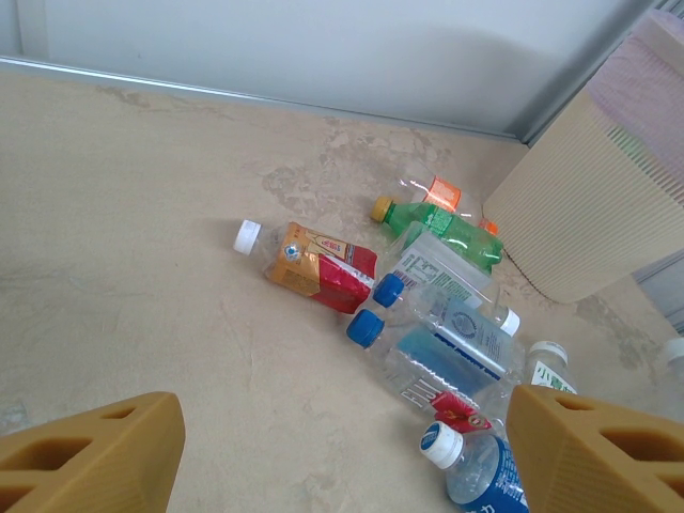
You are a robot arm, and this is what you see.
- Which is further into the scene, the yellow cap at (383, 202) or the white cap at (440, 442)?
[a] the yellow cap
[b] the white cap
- a
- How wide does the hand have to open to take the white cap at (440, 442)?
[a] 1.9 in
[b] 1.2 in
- b
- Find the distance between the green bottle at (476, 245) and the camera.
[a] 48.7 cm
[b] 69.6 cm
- a
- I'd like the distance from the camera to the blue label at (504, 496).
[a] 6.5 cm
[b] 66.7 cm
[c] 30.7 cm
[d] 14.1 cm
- c
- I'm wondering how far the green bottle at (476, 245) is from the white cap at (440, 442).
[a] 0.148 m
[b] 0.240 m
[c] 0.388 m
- b
